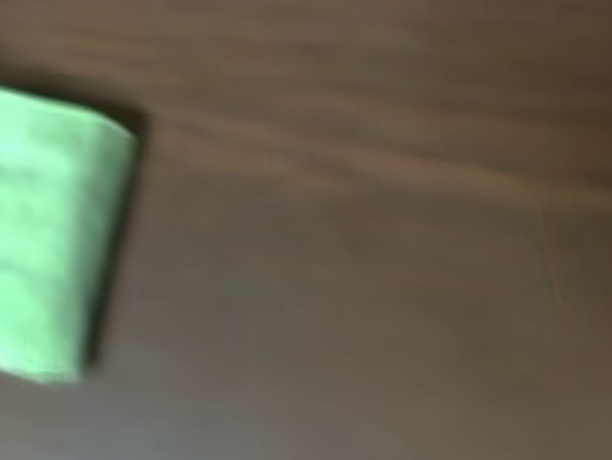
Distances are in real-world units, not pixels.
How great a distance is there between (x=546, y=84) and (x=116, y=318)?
235 mm

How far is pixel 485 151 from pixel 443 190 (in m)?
0.028

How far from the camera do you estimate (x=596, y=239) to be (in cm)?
37.6

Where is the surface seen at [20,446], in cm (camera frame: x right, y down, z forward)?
(-13.7, 10.4, 36.6)

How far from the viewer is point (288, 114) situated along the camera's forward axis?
0.406 meters

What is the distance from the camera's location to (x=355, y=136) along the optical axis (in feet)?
1.313

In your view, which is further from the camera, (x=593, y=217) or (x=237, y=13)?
(x=237, y=13)

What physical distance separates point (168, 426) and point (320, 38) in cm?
20.9

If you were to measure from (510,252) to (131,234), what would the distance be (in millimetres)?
181

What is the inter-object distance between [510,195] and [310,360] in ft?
0.394

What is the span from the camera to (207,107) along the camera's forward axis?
0.411 meters

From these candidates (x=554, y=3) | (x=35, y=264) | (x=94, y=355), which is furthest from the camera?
(x=554, y=3)

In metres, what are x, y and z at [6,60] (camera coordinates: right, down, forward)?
(-0.166, -0.094, 0.430)

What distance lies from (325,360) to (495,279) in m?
0.085

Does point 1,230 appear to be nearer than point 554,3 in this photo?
Yes

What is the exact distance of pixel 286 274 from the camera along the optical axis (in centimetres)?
38.2

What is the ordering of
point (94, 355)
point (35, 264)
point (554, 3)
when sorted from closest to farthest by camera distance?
point (35, 264) < point (94, 355) < point (554, 3)

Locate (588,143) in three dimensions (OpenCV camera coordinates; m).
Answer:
(0.129, -0.039, 0.390)

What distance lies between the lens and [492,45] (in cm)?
40.9

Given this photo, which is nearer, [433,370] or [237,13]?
[433,370]

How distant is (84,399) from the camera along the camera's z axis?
1.218 ft

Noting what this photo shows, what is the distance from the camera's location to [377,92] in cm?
40.6

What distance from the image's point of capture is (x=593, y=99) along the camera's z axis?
396mm
